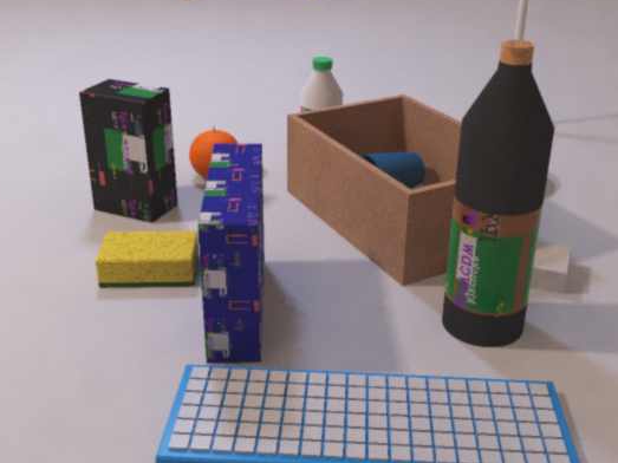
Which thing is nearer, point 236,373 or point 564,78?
point 236,373

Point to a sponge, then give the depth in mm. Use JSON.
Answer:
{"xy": [148, 259], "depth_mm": 928}

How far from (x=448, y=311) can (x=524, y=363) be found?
0.09 metres

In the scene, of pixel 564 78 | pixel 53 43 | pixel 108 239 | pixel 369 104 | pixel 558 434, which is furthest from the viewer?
pixel 53 43

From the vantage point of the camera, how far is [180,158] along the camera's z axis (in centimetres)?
129.1

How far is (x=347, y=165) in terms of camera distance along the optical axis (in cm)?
100.4

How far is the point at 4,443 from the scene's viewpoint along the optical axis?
71.1 centimetres

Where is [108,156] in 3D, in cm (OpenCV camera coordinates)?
(-27.0, -10.1, 107.0)

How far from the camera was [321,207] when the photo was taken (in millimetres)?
1094

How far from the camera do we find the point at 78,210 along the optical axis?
3.681 ft

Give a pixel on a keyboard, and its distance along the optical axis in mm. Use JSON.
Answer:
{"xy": [371, 428], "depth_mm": 710}

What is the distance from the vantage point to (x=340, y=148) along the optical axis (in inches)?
40.02

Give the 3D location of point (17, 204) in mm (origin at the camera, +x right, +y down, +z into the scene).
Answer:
(-416, -38, 1137)

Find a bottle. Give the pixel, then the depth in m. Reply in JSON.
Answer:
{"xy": [498, 203], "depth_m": 0.767}

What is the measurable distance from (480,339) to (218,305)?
278mm

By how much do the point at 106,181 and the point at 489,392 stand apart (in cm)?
59.9

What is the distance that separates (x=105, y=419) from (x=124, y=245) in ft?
0.89

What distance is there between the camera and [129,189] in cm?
107.9

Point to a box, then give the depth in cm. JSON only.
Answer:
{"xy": [233, 254], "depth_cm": 75.7}

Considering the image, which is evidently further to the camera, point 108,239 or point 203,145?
point 203,145

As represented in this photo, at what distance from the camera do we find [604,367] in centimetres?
81.5
